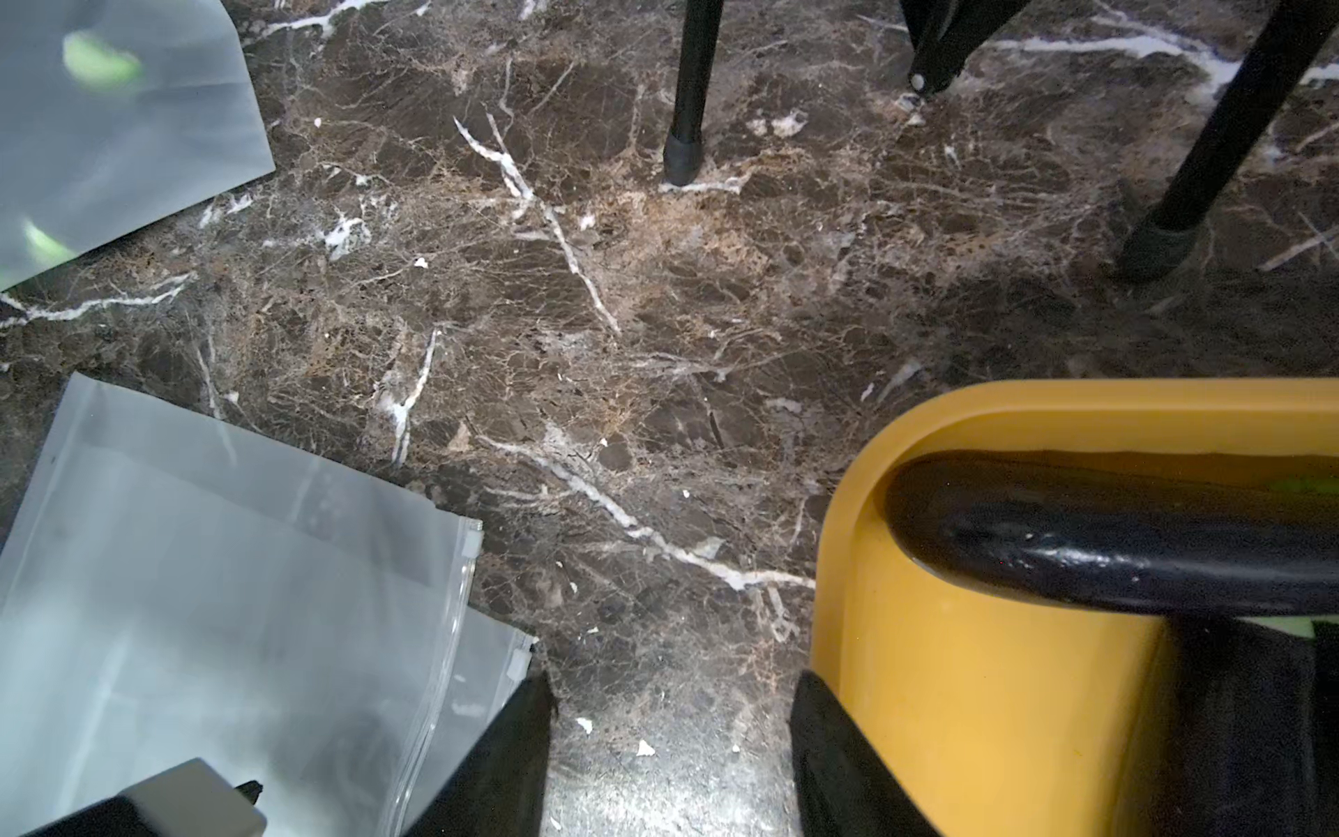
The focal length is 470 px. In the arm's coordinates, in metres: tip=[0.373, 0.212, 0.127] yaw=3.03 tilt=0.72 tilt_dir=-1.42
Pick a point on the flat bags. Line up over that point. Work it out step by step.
Flat bags: at (218, 579)
Spot straight below the gripper: (722, 619)
Error right in the picture ≈ -0.278 m
Error up in the picture ≈ 0.009 m
Picture right, in the arm's axes = (cos(yaw), sin(yaw)) = (cos(3.03), sin(3.03)) = (-0.994, 0.111)
Picture up, in the arm's axes = (-sin(yaw), cos(yaw)) = (-0.111, -0.994)
Move = error right × picture right + error up × picture up = -0.278 × (-0.994, 0.111) + 0.009 × (-0.111, -0.994) = (0.275, -0.040) m
New position = tip + move = (0.373, 0.212) + (0.275, -0.040) = (0.648, 0.172) m
Length of the move = √(0.275² + (-0.040)²) = 0.278 m
Already lined up (within 0.02 m)? 0.278 ≥ 0.02, so no
